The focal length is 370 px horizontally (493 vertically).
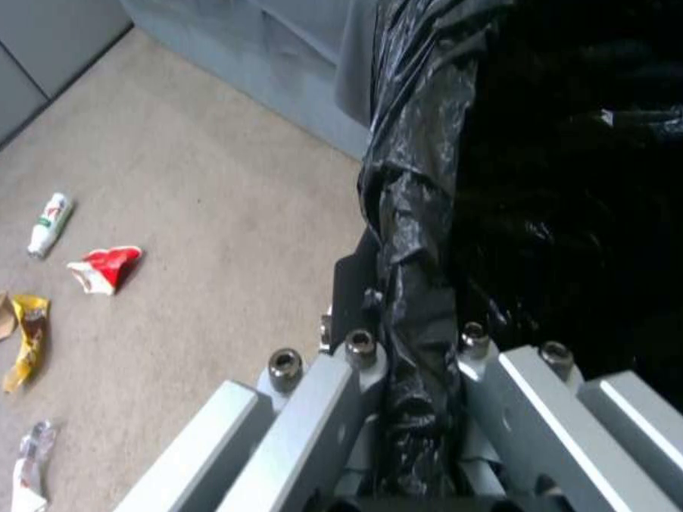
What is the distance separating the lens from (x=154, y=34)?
1285 millimetres

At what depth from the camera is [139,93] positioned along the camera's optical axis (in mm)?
1169

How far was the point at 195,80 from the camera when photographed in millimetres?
1077

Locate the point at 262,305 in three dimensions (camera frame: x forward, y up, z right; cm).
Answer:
(62.0, -6.2, -13.2)

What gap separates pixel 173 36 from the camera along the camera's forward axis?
1116mm

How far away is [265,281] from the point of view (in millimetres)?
641

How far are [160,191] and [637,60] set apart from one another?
2.995 feet

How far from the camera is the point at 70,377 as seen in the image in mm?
701

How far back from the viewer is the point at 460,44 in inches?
4.69

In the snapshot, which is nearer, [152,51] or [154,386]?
[154,386]

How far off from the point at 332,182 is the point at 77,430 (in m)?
0.554

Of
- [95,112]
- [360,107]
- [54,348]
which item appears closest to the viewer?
[360,107]

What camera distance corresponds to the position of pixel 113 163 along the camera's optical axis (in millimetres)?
1017

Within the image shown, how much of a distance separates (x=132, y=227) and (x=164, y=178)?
0.117 metres

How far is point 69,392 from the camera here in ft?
2.240

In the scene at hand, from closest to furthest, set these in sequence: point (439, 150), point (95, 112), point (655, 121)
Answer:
point (439, 150), point (655, 121), point (95, 112)

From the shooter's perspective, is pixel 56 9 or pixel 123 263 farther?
pixel 56 9

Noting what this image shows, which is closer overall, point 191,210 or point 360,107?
point 360,107

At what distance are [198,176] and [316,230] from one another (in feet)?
1.208

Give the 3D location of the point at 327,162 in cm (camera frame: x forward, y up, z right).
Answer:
(72.3, 13.7, -2.7)

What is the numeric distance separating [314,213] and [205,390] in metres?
0.287

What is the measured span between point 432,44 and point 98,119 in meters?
1.367

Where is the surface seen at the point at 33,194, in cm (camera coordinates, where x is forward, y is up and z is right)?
(109.4, 13.8, -91.7)
